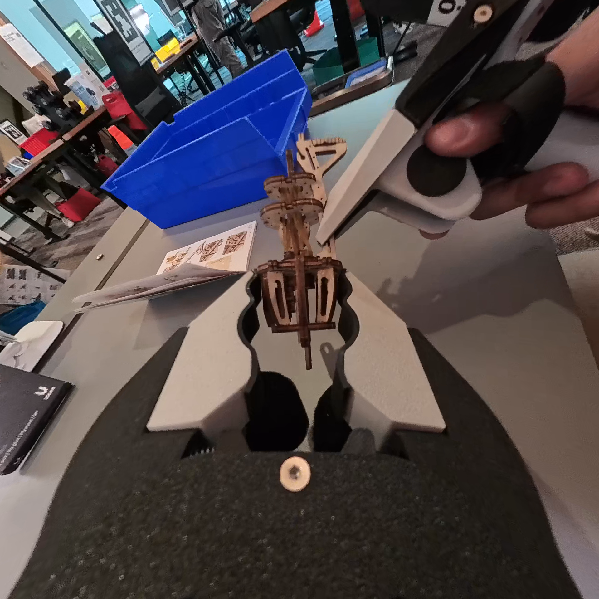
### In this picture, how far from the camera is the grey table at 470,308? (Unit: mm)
167 mm

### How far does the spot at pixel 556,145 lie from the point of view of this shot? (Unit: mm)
113 mm

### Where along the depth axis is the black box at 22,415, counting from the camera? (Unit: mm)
269 mm

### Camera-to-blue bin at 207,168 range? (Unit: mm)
330 mm

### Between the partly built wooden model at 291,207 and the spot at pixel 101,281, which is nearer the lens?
the partly built wooden model at 291,207

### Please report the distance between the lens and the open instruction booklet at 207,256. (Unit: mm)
336 mm

